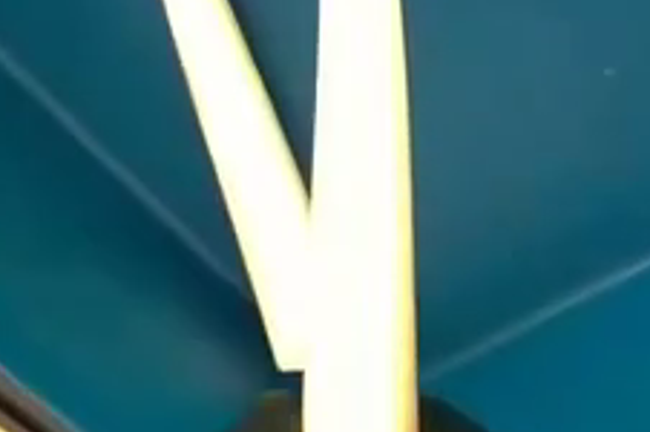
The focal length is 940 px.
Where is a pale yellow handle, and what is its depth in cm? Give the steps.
Pixel: (254, 165)
Edge pixels: (211, 152), (280, 130)
Size in pixels = sqrt((280 - 211)**2 + (152 - 130)**2) = 72 px
Physical size ~ 1.5 cm
Distance from the camera = focal length * physical size / size in pixels = 940 * 1.5 / 72 = 19.6 cm
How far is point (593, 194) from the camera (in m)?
0.21
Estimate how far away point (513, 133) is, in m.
0.20
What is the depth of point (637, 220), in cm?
20.9
